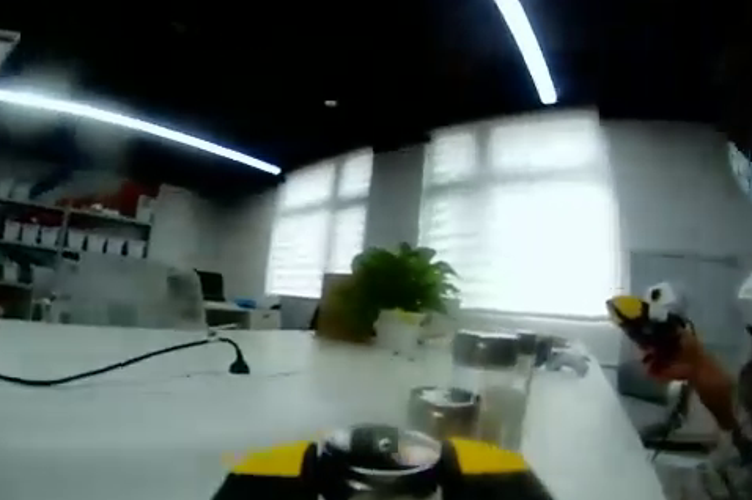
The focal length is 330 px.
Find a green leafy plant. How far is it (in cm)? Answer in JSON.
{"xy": [406, 279], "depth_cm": 110.3}
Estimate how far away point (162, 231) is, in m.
4.194
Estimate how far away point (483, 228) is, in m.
2.637
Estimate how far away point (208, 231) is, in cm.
487.3
